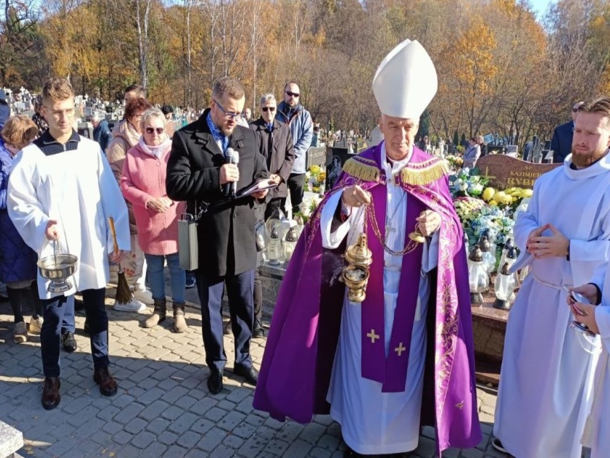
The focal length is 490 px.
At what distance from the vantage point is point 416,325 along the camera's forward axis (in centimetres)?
291

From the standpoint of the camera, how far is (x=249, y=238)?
3.70 m

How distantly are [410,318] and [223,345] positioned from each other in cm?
193

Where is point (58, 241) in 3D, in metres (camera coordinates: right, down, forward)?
(-1.75, 0.09, 3.41)

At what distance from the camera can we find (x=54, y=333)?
3509mm

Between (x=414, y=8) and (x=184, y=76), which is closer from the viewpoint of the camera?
(x=184, y=76)

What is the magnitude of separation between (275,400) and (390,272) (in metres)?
1.08

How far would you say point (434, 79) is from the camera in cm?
276

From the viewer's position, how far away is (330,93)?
36.9 m

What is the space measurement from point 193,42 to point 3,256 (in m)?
39.2

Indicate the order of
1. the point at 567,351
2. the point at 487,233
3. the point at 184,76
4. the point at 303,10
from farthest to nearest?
1. the point at 303,10
2. the point at 184,76
3. the point at 487,233
4. the point at 567,351

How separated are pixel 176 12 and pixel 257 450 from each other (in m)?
45.1

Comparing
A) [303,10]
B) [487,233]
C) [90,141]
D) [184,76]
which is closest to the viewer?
[90,141]

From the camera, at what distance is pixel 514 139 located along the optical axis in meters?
32.1

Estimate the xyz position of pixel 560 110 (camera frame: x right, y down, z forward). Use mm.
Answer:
(14035, -6491, 27196)

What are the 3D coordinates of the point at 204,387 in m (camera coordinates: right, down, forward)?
(-0.81, 1.27, 3.90)

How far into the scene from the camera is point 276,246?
17.0 feet

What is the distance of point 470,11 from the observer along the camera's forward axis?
54075mm

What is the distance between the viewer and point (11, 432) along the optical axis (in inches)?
71.4

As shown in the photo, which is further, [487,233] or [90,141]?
[487,233]

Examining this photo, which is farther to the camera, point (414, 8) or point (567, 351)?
point (414, 8)

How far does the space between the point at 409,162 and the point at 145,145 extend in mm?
2754

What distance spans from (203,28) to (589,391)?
40722 millimetres
